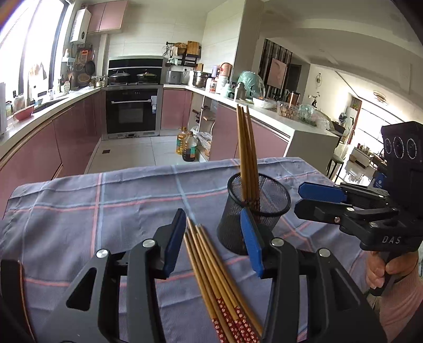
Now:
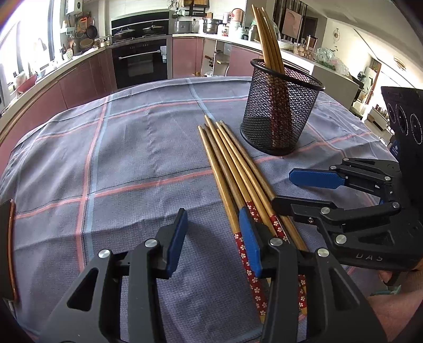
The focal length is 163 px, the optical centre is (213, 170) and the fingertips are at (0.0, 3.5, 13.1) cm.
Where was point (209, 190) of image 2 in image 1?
[192, 288]
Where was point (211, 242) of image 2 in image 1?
[193, 322]
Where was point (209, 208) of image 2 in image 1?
[191, 302]
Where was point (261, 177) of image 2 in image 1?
[229, 278]
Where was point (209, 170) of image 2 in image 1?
[191, 272]
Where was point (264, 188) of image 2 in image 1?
[231, 287]
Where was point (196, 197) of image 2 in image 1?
[182, 293]
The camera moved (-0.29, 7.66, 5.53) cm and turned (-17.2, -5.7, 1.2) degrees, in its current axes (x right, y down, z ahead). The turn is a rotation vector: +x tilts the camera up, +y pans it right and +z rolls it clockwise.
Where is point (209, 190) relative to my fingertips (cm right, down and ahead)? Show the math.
Match in image 1: (192, 288)
Lens distortion: too large to triangulate
Depth: about 15.0 cm
Right of the camera = (x - centre x) * depth / focal length = (209 - 213) * 15.0 / 163 = -0.4 cm
Down from the camera = (y - centre y) * depth / focal length = (190 - 170) * 15.0 / 163 = 1.8 cm
From the fingertips = (right, down, depth) - fingertips = (-0.4, 1.8, 15.0) - (0.0, 3.5, 13.1) = (-0.4, -1.7, 1.9) cm
Is that point where the fingertips would close? no
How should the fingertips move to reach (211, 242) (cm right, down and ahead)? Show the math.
Match in image 1: (193, 322)
Lens distortion: too large to triangulate
Depth: about 11.8 cm
Right of the camera: about -0.1 cm
Down from the camera: about 5.6 cm
From the fingertips = (right, down, depth) - fingertips = (-0.1, 5.6, 11.8) - (0.0, 3.5, 13.1) = (-0.1, 2.1, -1.3) cm
Is that point where the fingertips would close? maybe
